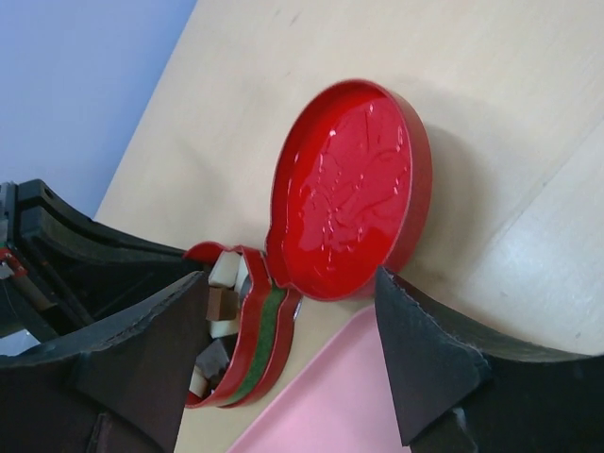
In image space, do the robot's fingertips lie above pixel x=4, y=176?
no
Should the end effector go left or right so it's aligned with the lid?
right
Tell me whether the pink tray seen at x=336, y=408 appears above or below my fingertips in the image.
below
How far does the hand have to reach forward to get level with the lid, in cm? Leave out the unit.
6.2
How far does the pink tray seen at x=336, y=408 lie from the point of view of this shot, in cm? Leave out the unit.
19.9
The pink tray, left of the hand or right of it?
right
